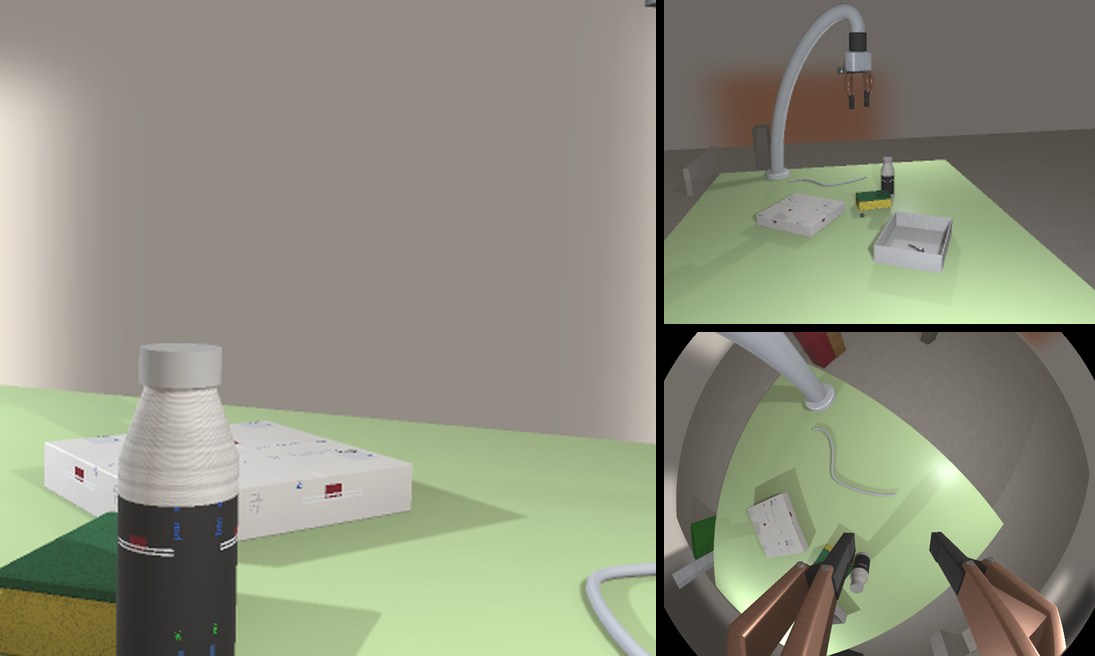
> Estimate the camera's range to the box at pixel (778, 526). Reply in plain English.
The box at pixel (778, 526) lies at roughly 37.3 cm from the camera.
> pixel (1017, 509) further than 60 cm from cam
Answer yes or no.
yes
> How far back from the lens is the bottle at pixel (860, 572)? Reply in plain English.
The bottle at pixel (860, 572) has a depth from the camera of 31.7 cm.
> How far does the camera sit from pixel (923, 423)? Reply in plain English.
The depth at pixel (923, 423) is 119.2 cm.
> Which sits further from the lens, pixel (911, 408) or pixel (953, 476)? Reply in plain English.
Between pixel (953, 476) and pixel (911, 408), the more distant from the lens is pixel (911, 408).
> What is the depth value of pixel (774, 372)? Reply in plain English.
Measured from the camera, pixel (774, 372) is 109.7 cm away.
